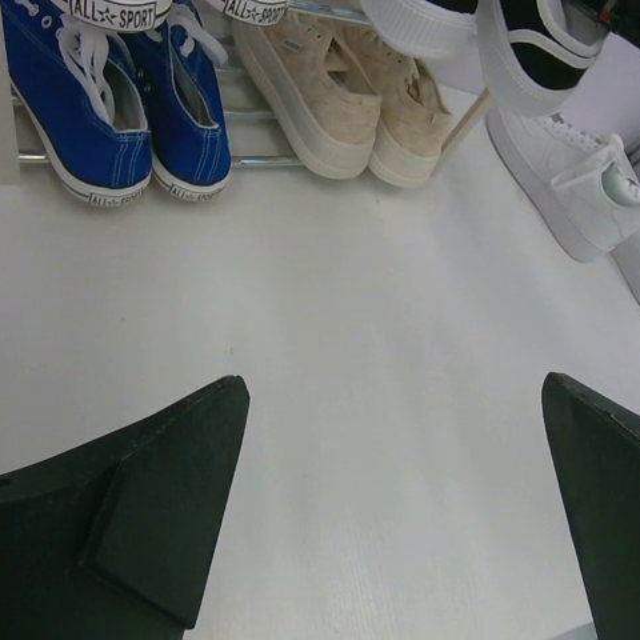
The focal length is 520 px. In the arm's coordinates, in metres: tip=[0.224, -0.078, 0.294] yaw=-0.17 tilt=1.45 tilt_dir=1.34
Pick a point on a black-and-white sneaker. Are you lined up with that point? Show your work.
Black-and-white sneaker: pixel (540, 46)
Spot straight below the gripper: (212, 537)
Offset right in the picture ~ 0.130 m
Offset up in the picture ~ 0.307 m
Picture right, in the arm's axes = (cos(yaw), sin(yaw)) = (cos(-0.17), sin(-0.17)) = (0.986, -0.169)
Picture up, in the arm's axes = (-sin(yaw), cos(yaw)) = (0.169, 0.986)
Move = offset right * picture right + offset up * picture up = 0.130 * (0.986, -0.169) + 0.307 * (0.169, 0.986) = (0.180, 0.281) m
Goal = tip + move = (0.224, -0.078) + (0.180, 0.281) = (0.404, 0.203) m
Distance to move = sqrt(0.180**2 + 0.281**2) = 0.334 m
Lined up (within 0.02 m)? 0.334 >= 0.02, so no
